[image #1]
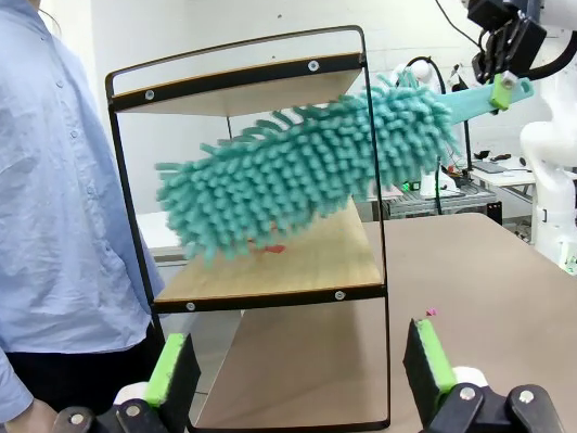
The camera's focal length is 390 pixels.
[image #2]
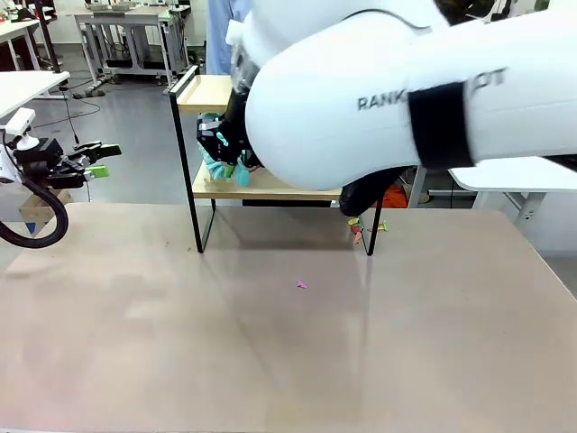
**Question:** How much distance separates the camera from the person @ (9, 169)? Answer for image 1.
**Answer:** 39.6 centimetres

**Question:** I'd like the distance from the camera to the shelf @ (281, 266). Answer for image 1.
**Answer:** 37.4 centimetres

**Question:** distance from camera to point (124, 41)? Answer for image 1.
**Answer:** 210.2 centimetres

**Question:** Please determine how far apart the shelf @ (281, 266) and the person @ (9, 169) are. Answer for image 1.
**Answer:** 35.3 centimetres

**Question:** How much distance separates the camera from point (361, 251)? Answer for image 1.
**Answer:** 38.7 centimetres

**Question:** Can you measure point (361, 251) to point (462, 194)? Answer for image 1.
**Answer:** 177.5 centimetres

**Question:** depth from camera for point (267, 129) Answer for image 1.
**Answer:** 33.2 centimetres

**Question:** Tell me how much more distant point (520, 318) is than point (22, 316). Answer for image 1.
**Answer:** 9.0 centimetres

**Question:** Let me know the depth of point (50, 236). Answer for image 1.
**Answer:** 44.5 centimetres

